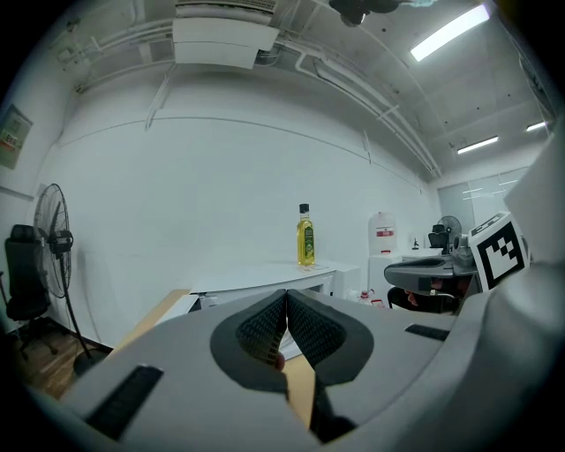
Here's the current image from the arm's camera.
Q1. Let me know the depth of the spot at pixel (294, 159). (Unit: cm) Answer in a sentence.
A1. The spot at pixel (294, 159) sits about 113.1 cm away.

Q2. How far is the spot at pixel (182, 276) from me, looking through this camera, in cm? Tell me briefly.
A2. Roughly 72.4 cm from the viewpoint.

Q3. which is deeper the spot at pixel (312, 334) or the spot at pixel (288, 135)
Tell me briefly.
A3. The spot at pixel (288, 135), by depth.

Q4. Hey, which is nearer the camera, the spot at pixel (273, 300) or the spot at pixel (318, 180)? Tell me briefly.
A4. the spot at pixel (273, 300)

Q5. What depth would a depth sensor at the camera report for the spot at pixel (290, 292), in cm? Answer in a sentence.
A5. That's 10.0 cm.

